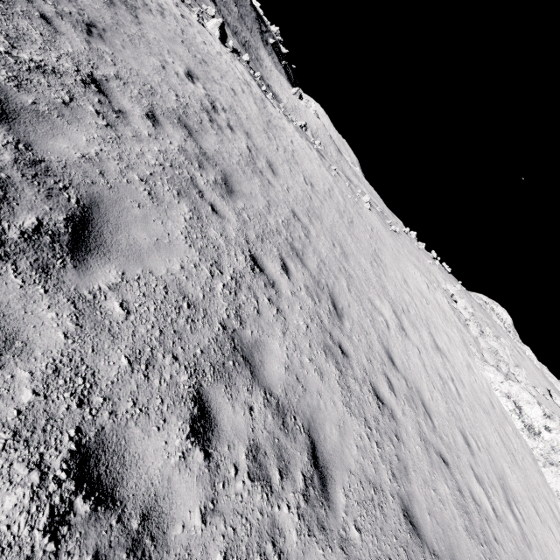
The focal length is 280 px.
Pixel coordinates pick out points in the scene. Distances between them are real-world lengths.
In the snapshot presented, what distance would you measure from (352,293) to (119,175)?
23.3 ft

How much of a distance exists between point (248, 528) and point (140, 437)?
4.58 feet

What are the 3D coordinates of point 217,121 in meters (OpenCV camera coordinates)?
(-1.95, -4.95, 8.72)

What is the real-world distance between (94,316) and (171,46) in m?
11.1

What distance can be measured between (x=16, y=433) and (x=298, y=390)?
3.37m

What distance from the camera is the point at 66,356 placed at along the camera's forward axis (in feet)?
7.55

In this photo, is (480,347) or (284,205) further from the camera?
(480,347)

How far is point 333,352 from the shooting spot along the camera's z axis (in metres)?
6.02

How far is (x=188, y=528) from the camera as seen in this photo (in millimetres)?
2307

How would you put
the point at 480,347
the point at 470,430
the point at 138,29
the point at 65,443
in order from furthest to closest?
the point at 480,347 > the point at 470,430 > the point at 138,29 > the point at 65,443

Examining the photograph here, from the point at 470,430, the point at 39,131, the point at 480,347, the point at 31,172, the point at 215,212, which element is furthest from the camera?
the point at 480,347

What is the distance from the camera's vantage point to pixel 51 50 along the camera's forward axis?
14.4ft

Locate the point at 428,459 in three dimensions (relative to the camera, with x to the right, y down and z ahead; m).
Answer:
(3.46, 4.19, 6.53)

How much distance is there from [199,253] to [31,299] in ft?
7.69

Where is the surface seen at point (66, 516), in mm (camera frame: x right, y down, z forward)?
(-1387, 1535, 1815)

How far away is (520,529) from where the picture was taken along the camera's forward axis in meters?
8.16

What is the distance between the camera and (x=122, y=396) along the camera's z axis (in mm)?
2455

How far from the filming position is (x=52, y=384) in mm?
2127

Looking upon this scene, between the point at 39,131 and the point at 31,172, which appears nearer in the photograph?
the point at 31,172

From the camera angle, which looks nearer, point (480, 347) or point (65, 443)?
point (65, 443)

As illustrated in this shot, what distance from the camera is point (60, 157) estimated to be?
3.38 m

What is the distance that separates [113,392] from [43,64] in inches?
191

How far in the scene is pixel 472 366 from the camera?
46.8 ft
